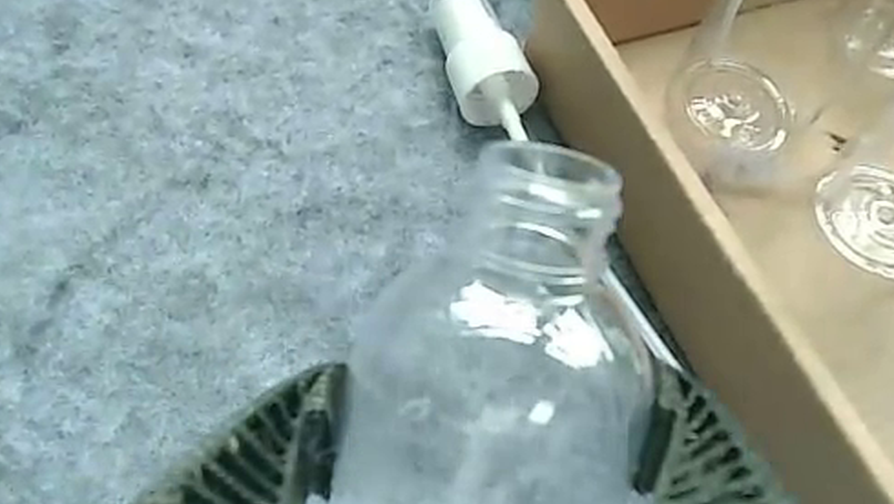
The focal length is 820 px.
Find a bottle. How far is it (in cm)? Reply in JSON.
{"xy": [500, 366], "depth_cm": 11.0}
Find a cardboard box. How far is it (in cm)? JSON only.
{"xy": [862, 378], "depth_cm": 20.8}
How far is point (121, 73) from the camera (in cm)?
23.0
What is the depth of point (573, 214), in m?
0.112
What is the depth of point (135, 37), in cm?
23.7
